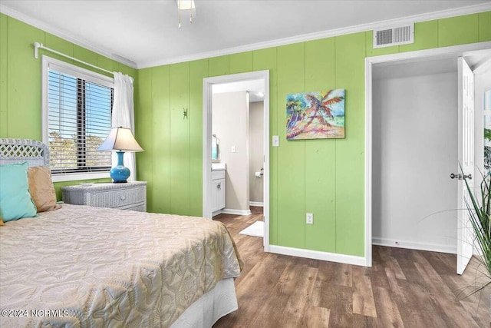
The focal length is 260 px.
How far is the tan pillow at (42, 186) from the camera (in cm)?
210.2
